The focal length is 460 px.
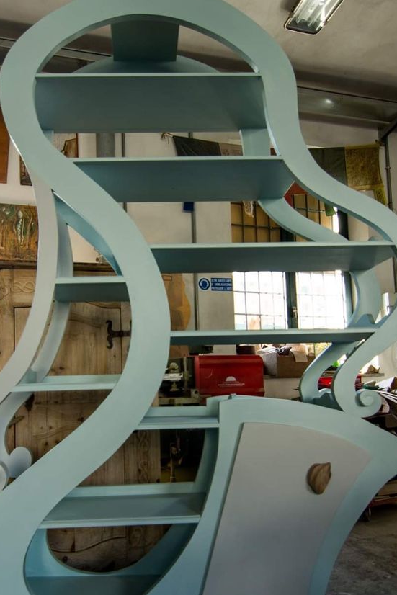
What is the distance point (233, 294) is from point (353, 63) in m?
2.18

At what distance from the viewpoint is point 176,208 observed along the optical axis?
423 cm

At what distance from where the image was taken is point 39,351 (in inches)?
68.7

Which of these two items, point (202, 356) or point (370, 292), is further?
point (202, 356)

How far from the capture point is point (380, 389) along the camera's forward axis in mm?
3742

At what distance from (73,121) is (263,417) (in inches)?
46.9

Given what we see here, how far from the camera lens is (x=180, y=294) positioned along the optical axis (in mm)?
3900

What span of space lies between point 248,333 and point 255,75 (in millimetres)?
786

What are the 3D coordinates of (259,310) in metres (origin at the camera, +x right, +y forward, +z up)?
(0.62, 4.80, -0.14)

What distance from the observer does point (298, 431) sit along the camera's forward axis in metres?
1.37

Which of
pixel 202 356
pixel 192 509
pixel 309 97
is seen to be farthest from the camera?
pixel 309 97

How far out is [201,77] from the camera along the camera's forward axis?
1.42 metres

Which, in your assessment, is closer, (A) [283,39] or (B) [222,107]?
(B) [222,107]

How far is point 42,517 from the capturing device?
1279 millimetres

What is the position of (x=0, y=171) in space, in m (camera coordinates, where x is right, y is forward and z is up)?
(-1.55, 3.63, 0.98)

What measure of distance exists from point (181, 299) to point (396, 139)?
9.71ft

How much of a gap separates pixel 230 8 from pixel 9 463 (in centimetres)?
164

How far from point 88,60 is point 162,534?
131 inches

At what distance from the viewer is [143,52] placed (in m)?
1.60

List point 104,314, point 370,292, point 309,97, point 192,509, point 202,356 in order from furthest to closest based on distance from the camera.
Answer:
point 309,97 > point 202,356 > point 104,314 > point 370,292 > point 192,509

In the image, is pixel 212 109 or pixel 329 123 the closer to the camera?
pixel 212 109

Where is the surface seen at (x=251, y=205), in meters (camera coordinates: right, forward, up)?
(0.49, 4.48, 0.86)

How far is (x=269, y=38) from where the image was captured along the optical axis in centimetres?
153
